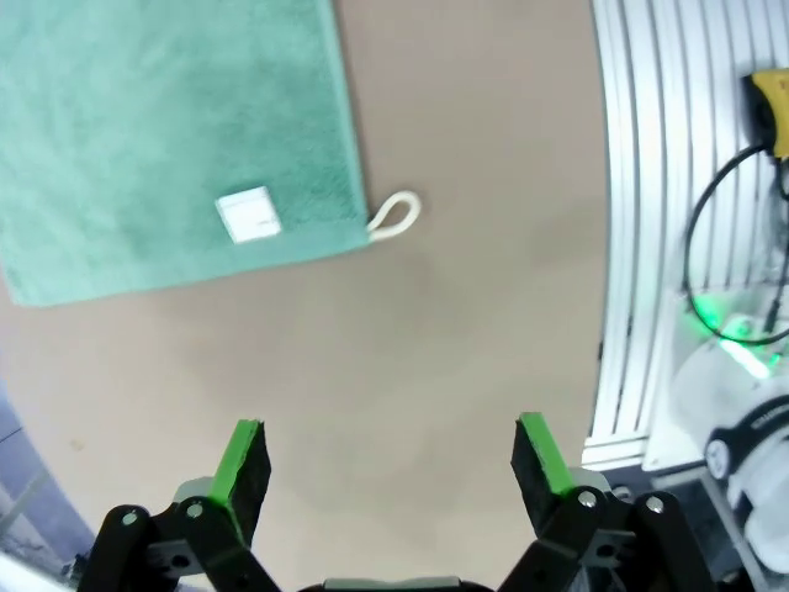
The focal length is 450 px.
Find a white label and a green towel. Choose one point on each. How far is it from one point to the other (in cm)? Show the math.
White label: at (248, 212), depth: about 25.4 cm
Green towel: at (146, 110), depth: about 23.3 cm
Offset across the image: about 9.6 cm
Depth offset = 25.4 - 23.3 = 2.1 cm
Distance = sqrt(offset across the image^2 + depth offset^2) = sqrt(9.6^2 + 2.1^2) = 9.8 cm
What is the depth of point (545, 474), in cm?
10.4
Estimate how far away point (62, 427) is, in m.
0.37
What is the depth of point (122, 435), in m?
0.35
